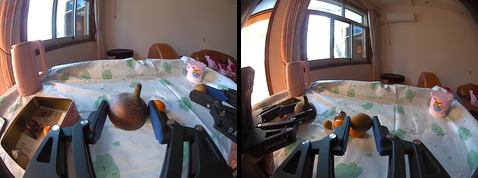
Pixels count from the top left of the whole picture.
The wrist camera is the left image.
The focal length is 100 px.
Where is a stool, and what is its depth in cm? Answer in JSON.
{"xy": [120, 53], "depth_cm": 201.5}
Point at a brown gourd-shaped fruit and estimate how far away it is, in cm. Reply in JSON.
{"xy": [128, 115], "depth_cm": 9.6}
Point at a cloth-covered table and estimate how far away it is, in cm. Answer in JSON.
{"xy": [130, 147], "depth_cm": 14.9}
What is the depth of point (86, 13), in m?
1.821
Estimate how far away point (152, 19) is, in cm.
213.1
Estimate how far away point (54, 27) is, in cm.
101.3
